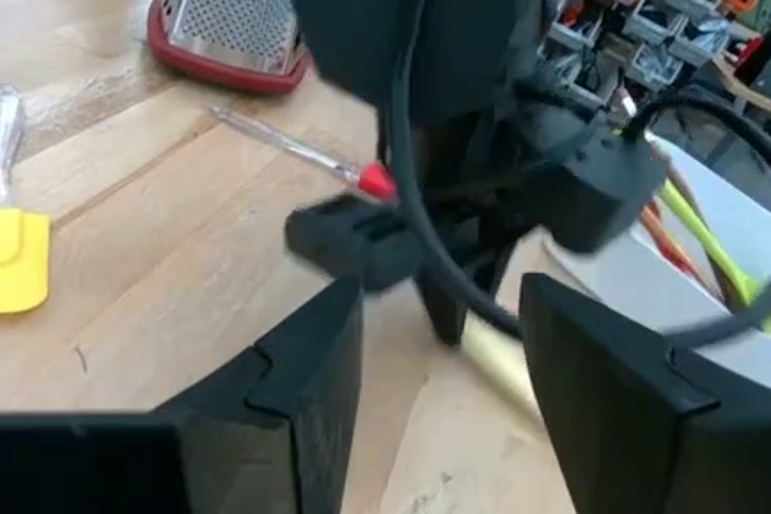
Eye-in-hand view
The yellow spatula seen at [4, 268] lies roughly 21.3 centimeters from the fingertips.
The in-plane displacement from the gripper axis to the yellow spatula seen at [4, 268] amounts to 16.9 centimeters to the left and 5.5 centimeters down.
